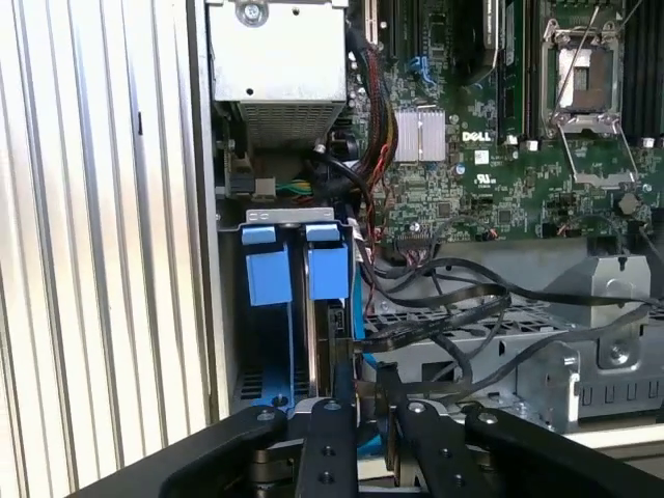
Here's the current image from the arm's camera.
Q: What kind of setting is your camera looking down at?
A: It is looking down into an open computer case with its internal parts exposed, beside a ribbed metallic surface.
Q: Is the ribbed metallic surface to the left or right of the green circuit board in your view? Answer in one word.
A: Left
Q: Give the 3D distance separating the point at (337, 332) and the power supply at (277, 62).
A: About 5.4 inches
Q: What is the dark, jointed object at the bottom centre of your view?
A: It is your own black gripper, reaching into the picture from the bottom edge.
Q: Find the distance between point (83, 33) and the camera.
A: About 12.5 inches
